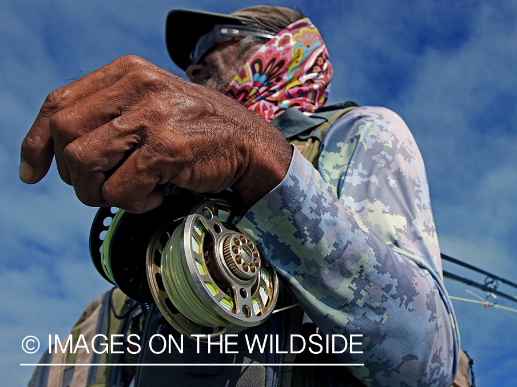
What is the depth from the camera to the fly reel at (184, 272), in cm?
65.7
